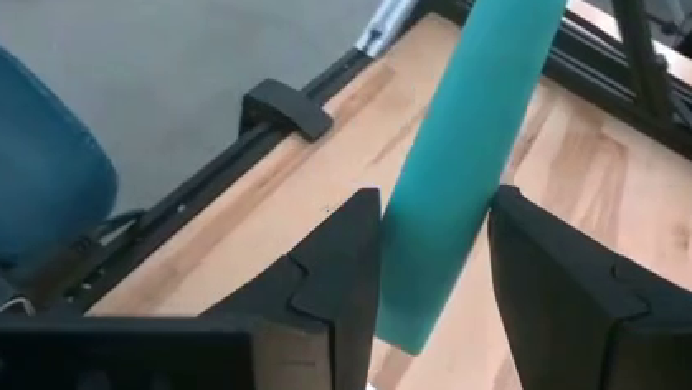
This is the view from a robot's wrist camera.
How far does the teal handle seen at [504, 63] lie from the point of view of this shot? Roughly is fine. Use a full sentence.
The teal handle seen at [504, 63] lies at roughly 10 centimeters from the camera.
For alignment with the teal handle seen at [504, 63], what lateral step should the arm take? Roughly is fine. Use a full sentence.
In the left-right direction, the teal handle seen at [504, 63] is displaced from the claw by 1 centimeter right.
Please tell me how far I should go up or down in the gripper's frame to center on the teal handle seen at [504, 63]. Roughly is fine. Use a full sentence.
In the end effector frame, the vertical misalignment between the approach axis and the teal handle seen at [504, 63] is 3 centimeters up.
